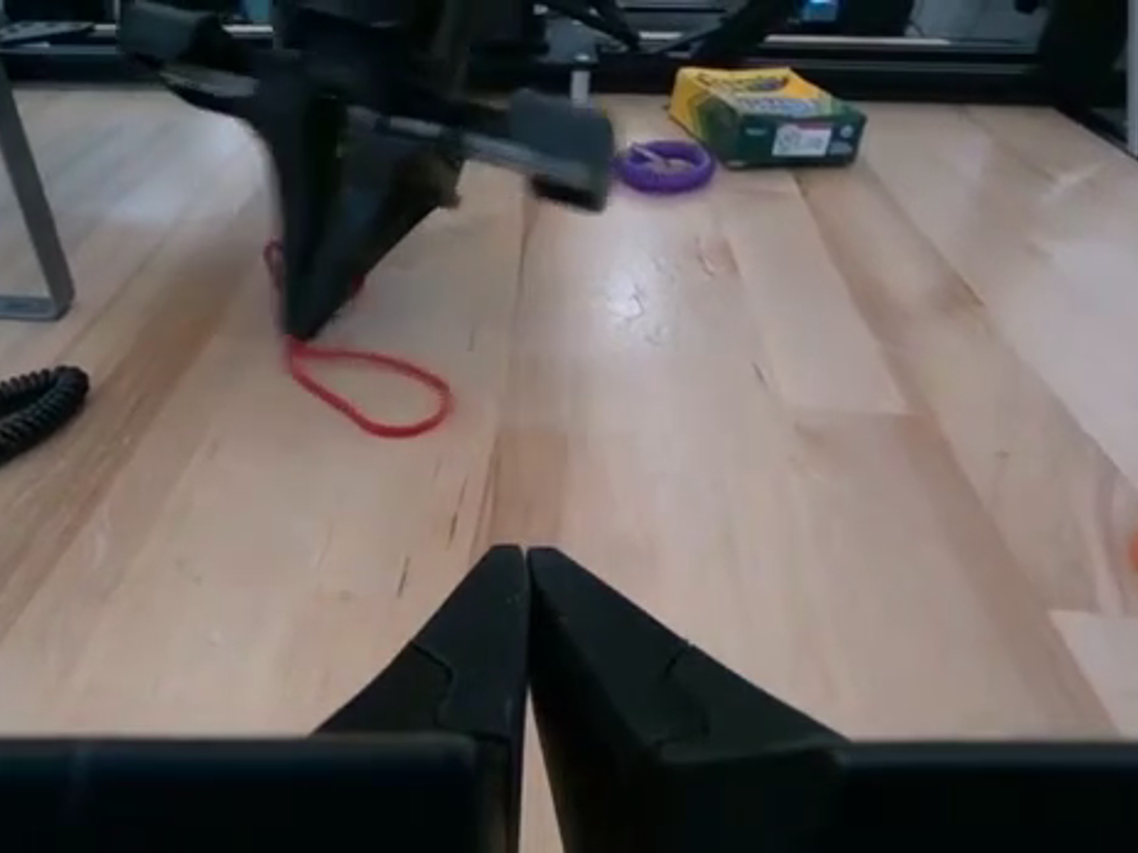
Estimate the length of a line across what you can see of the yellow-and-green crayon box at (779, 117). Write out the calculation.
Physical size ≈ 10.8 cm
Opposite edges: (672, 115), (863, 120)
Size in pixels = √((863 - 672)² + (120 - 115)²) = 191 px
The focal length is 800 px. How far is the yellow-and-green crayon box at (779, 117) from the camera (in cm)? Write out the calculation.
Distance = focal length · physical size / size in pixels = 800 · 10.8 / 191 = 45.2 cm
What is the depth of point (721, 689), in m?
0.066
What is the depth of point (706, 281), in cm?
32.7
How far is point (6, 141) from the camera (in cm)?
26.8
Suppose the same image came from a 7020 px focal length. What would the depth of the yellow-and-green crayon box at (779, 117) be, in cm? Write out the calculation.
Distance = focal length · physical size / size in pixels = 7020 · 10.8 / 191 = 396.9 cm
